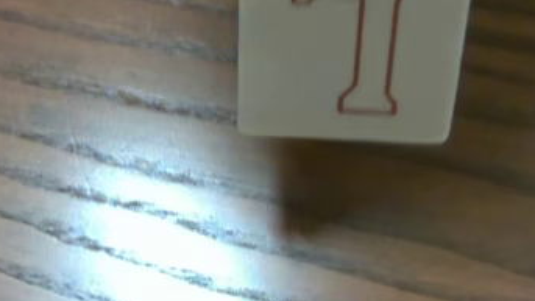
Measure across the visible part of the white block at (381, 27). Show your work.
Real size ≈ 2.9 cm
Edge pixels: (240, 23), (464, 30)
Apparent size = √((464 − 240)² + (30 − 23)²) = 224 px
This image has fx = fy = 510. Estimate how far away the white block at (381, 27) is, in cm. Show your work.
Distance from the camera = focal length × real size ÷ apparent size = 510 × 2.9 ÷ 224 = 6.6 cm
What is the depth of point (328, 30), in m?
0.07
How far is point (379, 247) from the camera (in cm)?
11.1
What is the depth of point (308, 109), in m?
0.07
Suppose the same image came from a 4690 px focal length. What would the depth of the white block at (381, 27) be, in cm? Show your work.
Distance from the camera = focal length × real size ÷ apparent size = 4690 × 2.9 ÷ 224 = 60.7 cm
